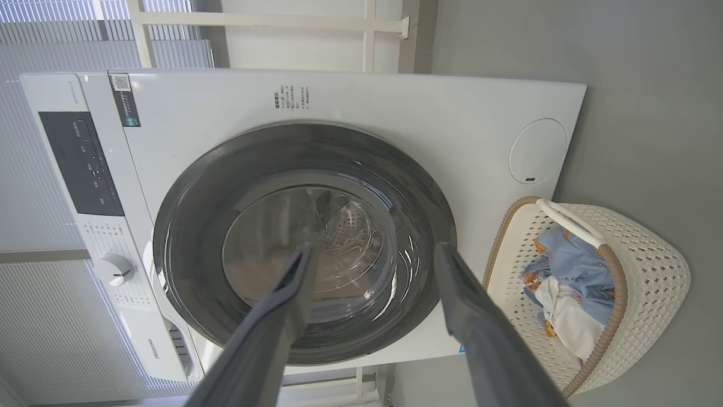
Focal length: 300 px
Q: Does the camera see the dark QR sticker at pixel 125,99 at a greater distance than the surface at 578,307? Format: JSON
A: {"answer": false}
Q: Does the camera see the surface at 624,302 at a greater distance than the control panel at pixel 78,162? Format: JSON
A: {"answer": false}
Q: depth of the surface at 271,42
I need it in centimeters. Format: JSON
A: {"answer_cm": 111.6}
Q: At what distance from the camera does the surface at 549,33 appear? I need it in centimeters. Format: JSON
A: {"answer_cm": 55.6}
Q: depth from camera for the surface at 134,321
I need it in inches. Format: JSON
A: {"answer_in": 19.6}
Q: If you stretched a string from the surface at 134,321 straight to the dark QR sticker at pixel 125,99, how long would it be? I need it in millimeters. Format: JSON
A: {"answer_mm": 368}
